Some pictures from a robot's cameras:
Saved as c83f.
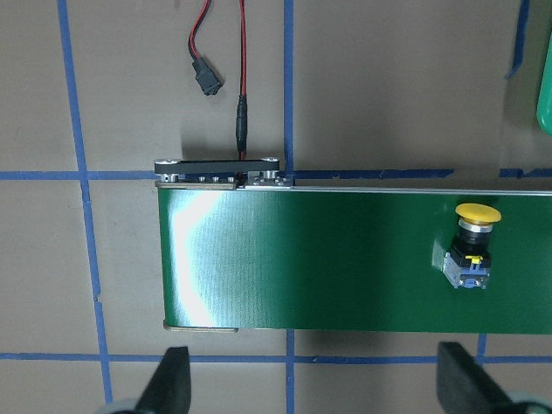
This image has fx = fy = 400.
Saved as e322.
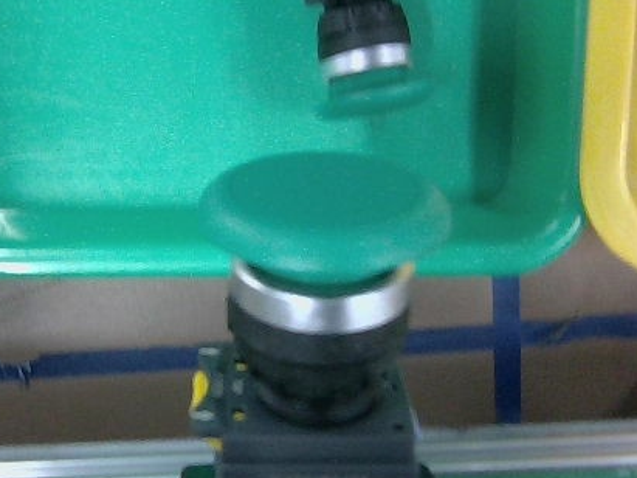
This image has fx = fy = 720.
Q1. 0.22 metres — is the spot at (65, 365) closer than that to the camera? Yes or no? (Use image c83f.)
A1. no

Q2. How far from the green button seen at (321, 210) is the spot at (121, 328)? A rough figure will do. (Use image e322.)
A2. They're about 0.17 metres apart.

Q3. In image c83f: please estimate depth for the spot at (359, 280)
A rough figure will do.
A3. The depth is 0.41 metres.

